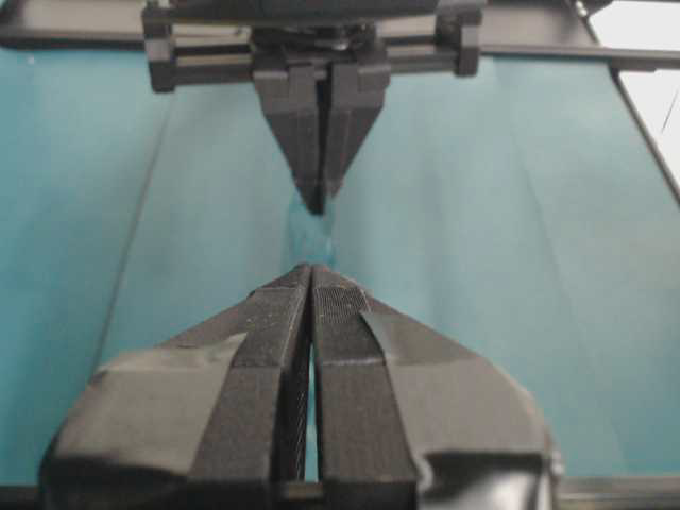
Which object, point 123,73 or point 519,317, has more distance to the camera?
point 123,73

How far away from the viewer does point 147,117 sit (millimeters)?
599mm

In terms of distance to the camera, which is greater: point 594,160 or point 125,293?
point 594,160

How far from the camera would you say point 509,233 is (millimeters)?
500mm

Depth to point 545,113, please. Report lengths in millimeters.
619mm

